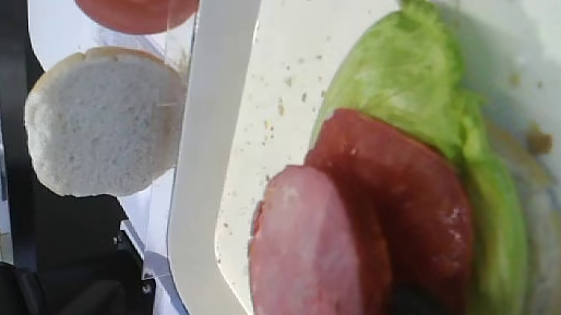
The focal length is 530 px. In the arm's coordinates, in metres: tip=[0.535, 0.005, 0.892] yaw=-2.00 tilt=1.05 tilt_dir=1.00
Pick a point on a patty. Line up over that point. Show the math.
Patty: pixel (315, 279)
Spot straight below the gripper: (295, 275)
Error right in the image ≈ 0.007 m
Error up in the image ≈ 0.002 m
Image right, in the arm's axes = (cos(yaw), sin(yaw)) = (cos(-2.00), sin(-2.00)) = (-0.416, -0.909)
Image up, in the arm's axes = (-sin(yaw), cos(yaw)) = (0.909, -0.416)
Move = error right × image right + error up × image up = 0.007 × (-0.416, -0.909) + 0.002 × (0.909, -0.416) = (-0.001, -0.007) m
Target = tip + move = (0.535, 0.005) + (-0.001, -0.007) = (0.534, -0.002) m
Length of the move = √((-0.001)² + (-0.007)²) = 0.007 m
Lined up before the move (within 0.02 m)? 0.007 < 0.02, so yes
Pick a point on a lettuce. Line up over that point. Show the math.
Lettuce: pixel (421, 73)
Spot straight below the gripper: (295, 275)
Error right in the image ≈ -0.001 m
Error up in the image ≈ 0.047 m
Image right, in the arm's axes = (cos(yaw), sin(yaw)) = (cos(-2.00), sin(-2.00)) = (-0.416, -0.909)
Image up, in the arm's axes = (-sin(yaw), cos(yaw)) = (0.909, -0.416)
Move = error right × image right + error up × image up = -0.001 × (-0.416, -0.909) + 0.047 × (0.909, -0.416) = (0.043, -0.019) m
Target = tip + move = (0.535, 0.005) + (0.043, -0.019) = (0.578, -0.014) m
Length of the move = √(0.043² + (-0.019)²) = 0.047 m
Lined up before the move (within 0.02 m)? 0.047 ≥ 0.02, so no
